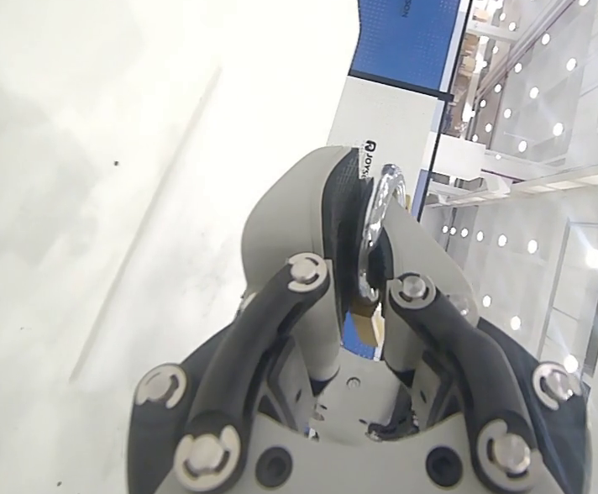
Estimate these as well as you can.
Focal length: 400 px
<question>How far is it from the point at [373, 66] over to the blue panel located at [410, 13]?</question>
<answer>Somewhere around 50 cm.</answer>
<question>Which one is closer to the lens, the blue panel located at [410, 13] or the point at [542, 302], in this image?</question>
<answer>The blue panel located at [410, 13], by the look of it.</answer>
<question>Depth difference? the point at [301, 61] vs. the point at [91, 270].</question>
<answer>About 21 cm further away.</answer>
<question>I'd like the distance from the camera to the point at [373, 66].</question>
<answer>Its depth is about 291 cm.</answer>
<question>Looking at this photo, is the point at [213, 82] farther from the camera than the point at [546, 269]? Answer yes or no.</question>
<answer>No</answer>
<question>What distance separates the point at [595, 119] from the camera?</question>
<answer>The point at [595, 119] sits about 547 cm away.</answer>
